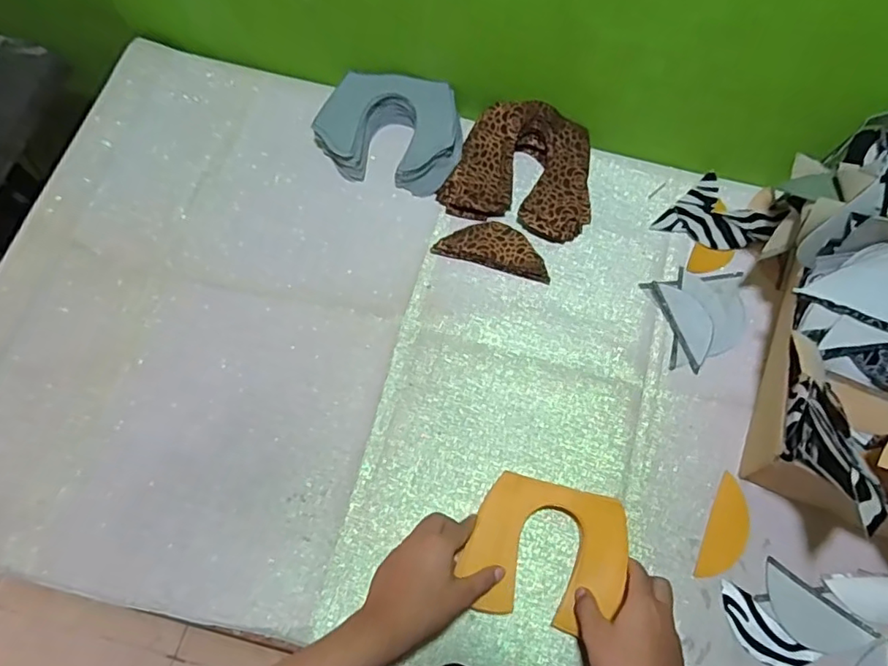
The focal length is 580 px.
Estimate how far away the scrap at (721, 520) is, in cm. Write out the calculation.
Endpoints: (732, 475), (703, 578)
Physical size ≈ 10.5 cm
Apparent size = √((732 - 703)² + (578 - 475)²) = 107 px
Distance = focal length · physical size / apparent size = 580 · 10.5 / 107 = 56.9 cm
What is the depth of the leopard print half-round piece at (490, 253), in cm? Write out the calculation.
Endpoints: (431, 247), (549, 278)
Physical size ≈ 13.4 cm
Apparent size = √((549 - 431)² + (278 - 247)²) = 122 px
Distance = focal length · physical size / apparent size = 580 · 13.4 / 122 = 63.7 cm
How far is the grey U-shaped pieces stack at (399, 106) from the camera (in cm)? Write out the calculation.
Endpoints: (313, 134), (462, 134)
Physical size ≈ 17.0 cm
Apparent size = 462 - 313 = 149 px
Distance = focal length · physical size / apparent size = 580 · 17.0 / 149 = 66.2 cm
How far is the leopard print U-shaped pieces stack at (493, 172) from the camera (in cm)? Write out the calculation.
Endpoints: (436, 197), (590, 197)
Physical size ≈ 17.4 cm
Apparent size = 590 - 436 = 154 px
Distance = focal length · physical size / apparent size = 580 · 17.4 / 154 = 65.5 cm
